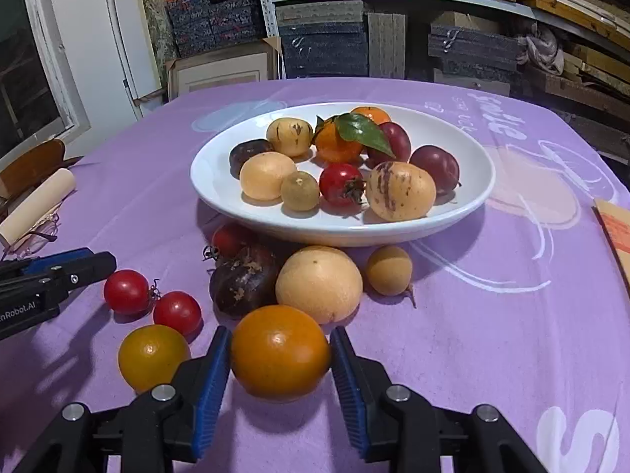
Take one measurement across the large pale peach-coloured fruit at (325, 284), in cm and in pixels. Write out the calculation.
Actual size ≈ 4.5 cm
Endpoints: (284, 264), (360, 302)
Size in the image = √((360 − 284)² + (302 − 264)²) = 85 px
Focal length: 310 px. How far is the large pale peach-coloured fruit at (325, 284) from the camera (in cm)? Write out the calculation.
Depth = focal length × actual size ÷ size in the image = 310 × 4.5 ÷ 85 = 16.4 cm
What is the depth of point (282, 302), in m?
0.162
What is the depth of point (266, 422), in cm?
13.2
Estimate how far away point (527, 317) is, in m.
0.140
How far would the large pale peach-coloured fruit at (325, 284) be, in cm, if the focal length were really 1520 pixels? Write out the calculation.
Depth = focal length × actual size ÷ size in the image = 1520 × 4.5 ÷ 85 = 80.5 cm
